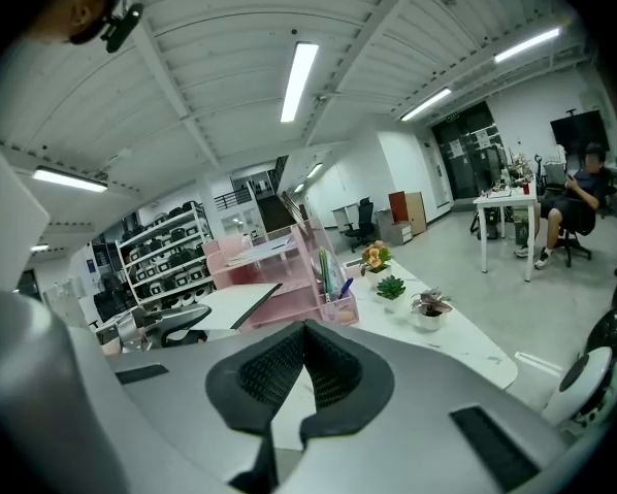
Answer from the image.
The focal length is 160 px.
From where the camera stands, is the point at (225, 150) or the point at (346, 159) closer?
Comparing the point at (225, 150) and the point at (346, 159), the smaller distance from the camera belongs to the point at (225, 150).
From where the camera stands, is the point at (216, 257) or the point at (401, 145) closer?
Comparing the point at (216, 257) and the point at (401, 145), the smaller distance from the camera belongs to the point at (216, 257).
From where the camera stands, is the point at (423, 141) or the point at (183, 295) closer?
Comparing the point at (423, 141) and the point at (183, 295), the smaller distance from the camera belongs to the point at (183, 295).
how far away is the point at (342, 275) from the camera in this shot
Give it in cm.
The distance from the camera to the point at (342, 275) comes out to 46 centimeters.
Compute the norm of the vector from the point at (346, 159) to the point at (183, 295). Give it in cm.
Measured in 3D, the distance from the point at (346, 159) to the point at (183, 295) is 502 centimeters.
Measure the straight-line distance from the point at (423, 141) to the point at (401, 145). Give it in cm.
The vector from the point at (423, 141) to the point at (401, 145) has a length of 110 centimeters.
